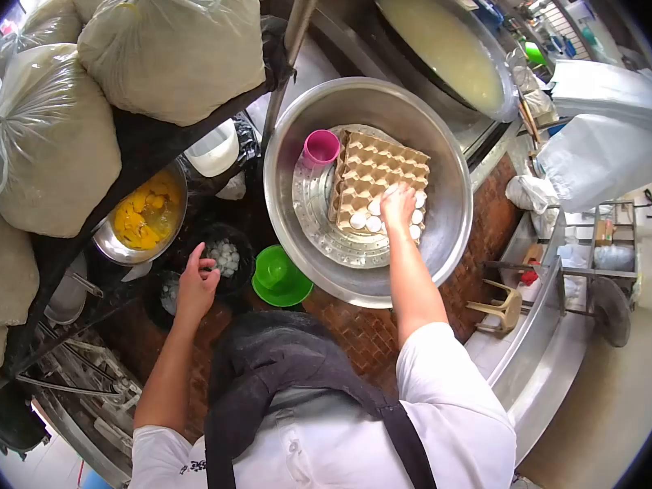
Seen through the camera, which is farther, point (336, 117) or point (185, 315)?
point (336, 117)

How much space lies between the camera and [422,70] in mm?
737

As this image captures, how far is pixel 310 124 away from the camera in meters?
0.697

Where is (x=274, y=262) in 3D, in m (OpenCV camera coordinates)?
(-0.287, 0.099, 1.372)

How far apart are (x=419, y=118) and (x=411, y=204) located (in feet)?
1.207

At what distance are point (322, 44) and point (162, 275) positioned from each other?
1167mm

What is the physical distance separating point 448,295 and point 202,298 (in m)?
1.884

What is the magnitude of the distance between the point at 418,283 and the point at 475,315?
78.41 inches

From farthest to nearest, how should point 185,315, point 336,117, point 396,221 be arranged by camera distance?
1. point 336,117
2. point 396,221
3. point 185,315

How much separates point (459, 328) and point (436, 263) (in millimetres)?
1532

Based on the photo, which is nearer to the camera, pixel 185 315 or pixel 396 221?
pixel 185 315

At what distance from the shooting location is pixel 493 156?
3.017 ft

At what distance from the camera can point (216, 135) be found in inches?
22.58

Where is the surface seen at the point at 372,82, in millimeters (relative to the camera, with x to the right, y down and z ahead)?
(145, -482, 628)

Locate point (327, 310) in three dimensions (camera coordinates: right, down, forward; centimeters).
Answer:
(1.2, 38.9, 145.1)

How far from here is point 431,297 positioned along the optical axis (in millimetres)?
424

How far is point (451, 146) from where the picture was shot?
0.732 m

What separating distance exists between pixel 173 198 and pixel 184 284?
0.286 metres

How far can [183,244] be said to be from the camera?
977 mm

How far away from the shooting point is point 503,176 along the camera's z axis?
7.814 feet

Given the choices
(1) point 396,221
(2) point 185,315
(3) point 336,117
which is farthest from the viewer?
(3) point 336,117

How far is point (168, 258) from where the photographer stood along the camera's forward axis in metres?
0.946
